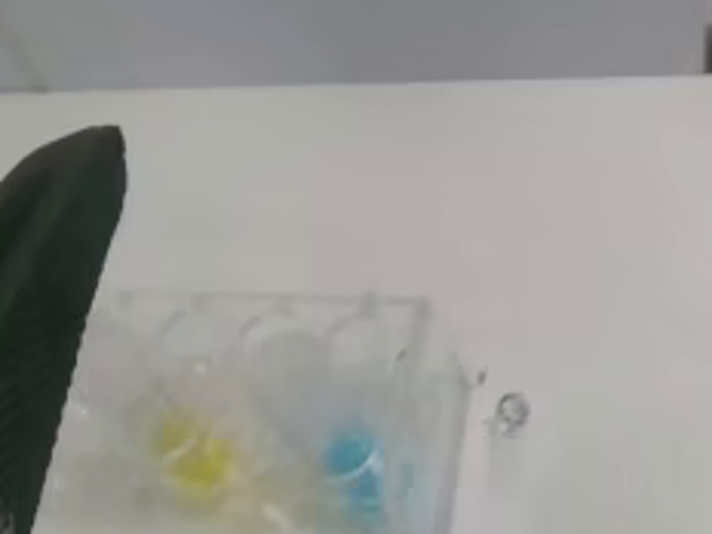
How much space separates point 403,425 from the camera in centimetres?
40.5

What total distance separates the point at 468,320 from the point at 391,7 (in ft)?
0.54

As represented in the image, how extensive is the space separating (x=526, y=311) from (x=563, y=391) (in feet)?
0.14

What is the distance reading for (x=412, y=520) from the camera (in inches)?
15.88

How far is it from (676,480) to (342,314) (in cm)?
16.7

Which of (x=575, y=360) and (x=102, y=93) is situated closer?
(x=575, y=360)

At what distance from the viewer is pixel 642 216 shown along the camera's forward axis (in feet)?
1.50

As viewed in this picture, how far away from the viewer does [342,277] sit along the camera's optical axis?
48.6cm

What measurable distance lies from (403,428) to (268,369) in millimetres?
81

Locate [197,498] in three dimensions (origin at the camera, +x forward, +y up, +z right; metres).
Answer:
(0.450, -0.102, -0.069)

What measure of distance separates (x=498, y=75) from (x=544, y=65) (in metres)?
0.03

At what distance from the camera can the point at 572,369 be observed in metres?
0.43

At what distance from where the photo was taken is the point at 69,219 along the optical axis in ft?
0.34

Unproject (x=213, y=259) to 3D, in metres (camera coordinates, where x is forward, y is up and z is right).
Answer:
(0.516, 0.004, -0.072)

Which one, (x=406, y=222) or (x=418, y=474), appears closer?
(x=418, y=474)

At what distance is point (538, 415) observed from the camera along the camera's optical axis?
422 mm

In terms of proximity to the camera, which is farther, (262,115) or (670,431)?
(262,115)

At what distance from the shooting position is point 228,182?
54.7 cm

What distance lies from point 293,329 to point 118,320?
0.09m

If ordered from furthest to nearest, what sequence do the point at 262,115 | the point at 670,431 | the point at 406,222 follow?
the point at 262,115, the point at 406,222, the point at 670,431

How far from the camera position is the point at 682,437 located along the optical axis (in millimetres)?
399

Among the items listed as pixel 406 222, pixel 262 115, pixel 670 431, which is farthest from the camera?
pixel 262 115

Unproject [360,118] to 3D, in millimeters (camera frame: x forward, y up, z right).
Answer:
(542, 81, 3)
